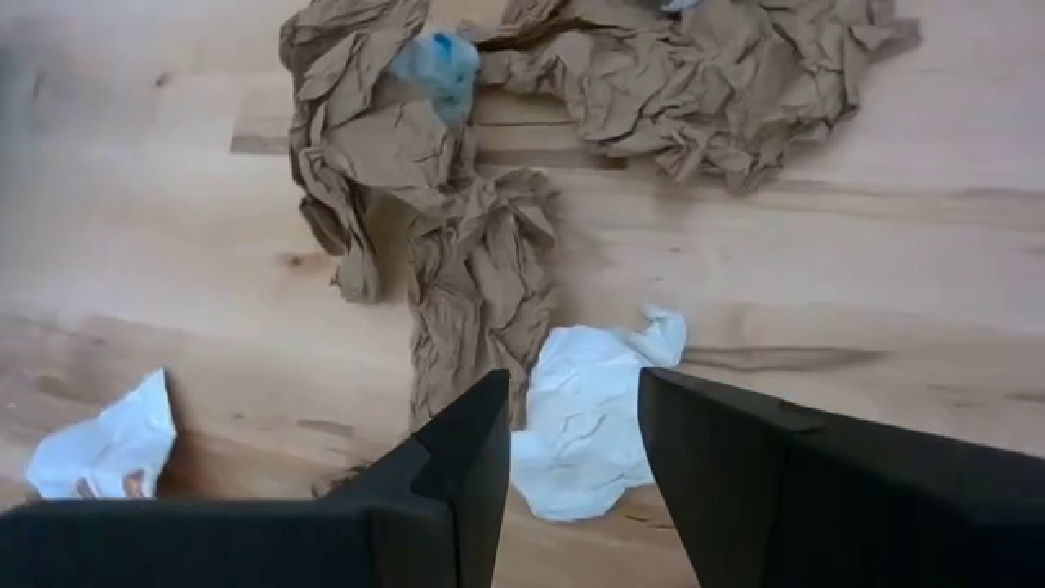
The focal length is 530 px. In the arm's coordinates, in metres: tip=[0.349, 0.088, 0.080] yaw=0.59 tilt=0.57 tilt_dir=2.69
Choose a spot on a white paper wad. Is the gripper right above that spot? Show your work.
White paper wad: at (580, 415)
Going straight down, the gripper lands at: (620, 379)
Offset right in the image ≈ -0.014 m
Offset up in the image ≈ -0.012 m
Image right, in the arm's axes = (cos(yaw), sin(yaw)) = (cos(0.59), sin(0.59)) = (0.831, 0.556)
Image up, in the arm's axes = (-sin(yaw), cos(yaw)) = (-0.556, 0.831)
Move = offset right × image right + offset up × image up = -0.014 × (0.831, 0.556) + (-0.012) × (-0.556, 0.831) = (-0.005, -0.018) m
New position = tip + move = (0.349, 0.088) + (-0.005, -0.018) = (0.344, 0.070) m
Length of the move = √((-0.005)² + (-0.018)²) = 0.019 m
Lined up (within 0.02 m)? 0.019 < 0.02, so yes
